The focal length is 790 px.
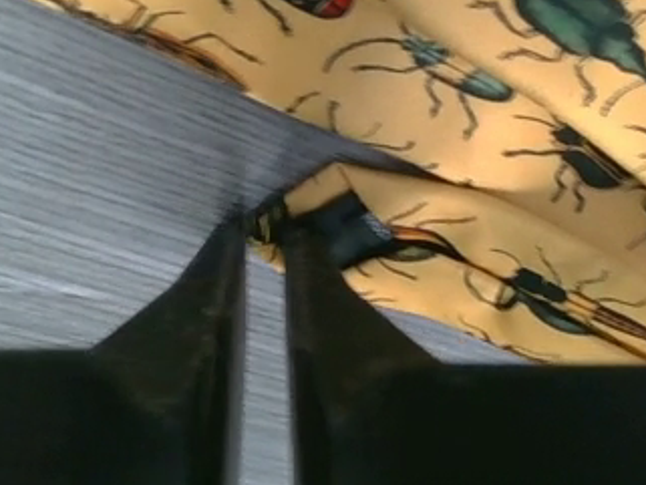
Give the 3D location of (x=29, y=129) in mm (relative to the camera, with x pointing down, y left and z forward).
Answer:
(-18, 48, 124)

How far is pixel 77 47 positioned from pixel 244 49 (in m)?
0.025

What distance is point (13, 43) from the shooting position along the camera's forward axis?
0.361 ft

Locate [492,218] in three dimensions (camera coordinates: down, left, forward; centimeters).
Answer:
(-0.5, -3.0, 14.4)

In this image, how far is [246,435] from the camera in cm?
22.2

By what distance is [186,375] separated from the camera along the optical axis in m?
0.076

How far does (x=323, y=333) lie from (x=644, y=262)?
0.088m

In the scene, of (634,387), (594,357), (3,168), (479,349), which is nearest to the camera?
(634,387)

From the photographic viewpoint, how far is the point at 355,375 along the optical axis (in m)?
0.078

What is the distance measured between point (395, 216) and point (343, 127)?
0.94 inches

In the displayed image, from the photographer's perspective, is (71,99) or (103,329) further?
(103,329)

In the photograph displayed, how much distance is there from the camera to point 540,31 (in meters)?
0.105

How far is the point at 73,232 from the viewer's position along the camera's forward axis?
0.479ft

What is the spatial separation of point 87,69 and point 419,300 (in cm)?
7.7

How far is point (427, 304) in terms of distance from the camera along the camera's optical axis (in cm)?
15.6

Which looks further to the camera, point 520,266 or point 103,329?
point 103,329

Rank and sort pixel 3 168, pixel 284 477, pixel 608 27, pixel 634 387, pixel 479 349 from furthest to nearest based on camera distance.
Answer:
1. pixel 284 477
2. pixel 479 349
3. pixel 3 168
4. pixel 608 27
5. pixel 634 387

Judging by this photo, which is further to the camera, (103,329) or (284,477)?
(284,477)

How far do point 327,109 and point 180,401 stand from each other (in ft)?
0.223

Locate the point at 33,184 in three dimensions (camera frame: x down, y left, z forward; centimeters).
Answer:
(-1.0, 5.0, 13.4)

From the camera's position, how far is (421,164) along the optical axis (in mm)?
134

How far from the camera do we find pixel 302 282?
0.110 m
